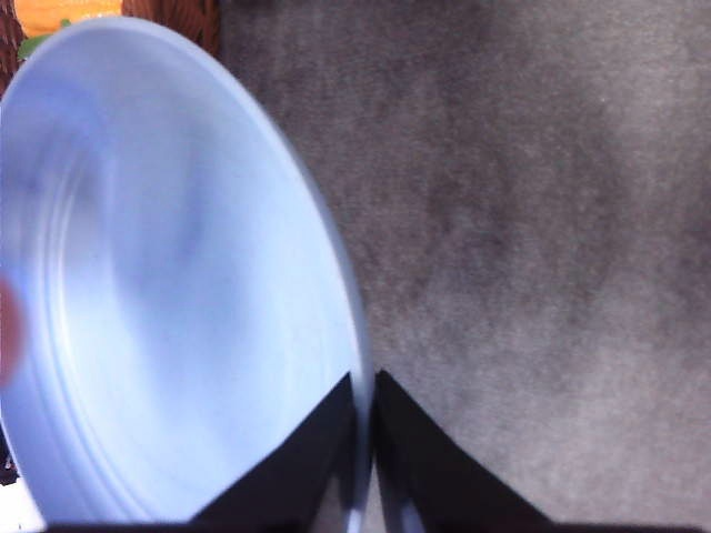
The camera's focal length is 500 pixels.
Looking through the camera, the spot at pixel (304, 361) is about 6 inches away.
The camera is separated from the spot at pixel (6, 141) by 7 inches.
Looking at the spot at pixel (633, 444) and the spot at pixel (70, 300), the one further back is the spot at pixel (70, 300).
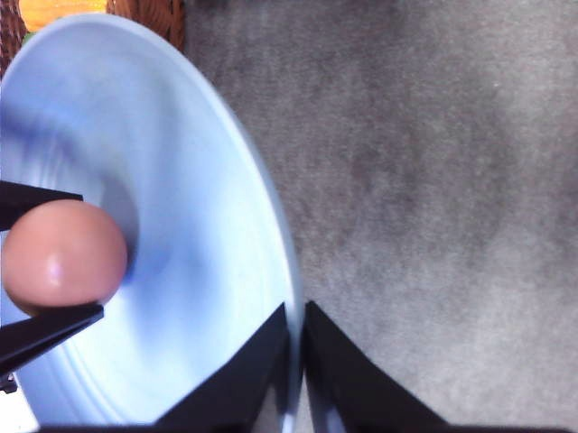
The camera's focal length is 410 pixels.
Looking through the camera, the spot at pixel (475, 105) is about 7 inches away.
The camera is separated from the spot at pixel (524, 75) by 6 inches.
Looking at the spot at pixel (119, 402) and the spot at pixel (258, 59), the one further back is the spot at pixel (258, 59).
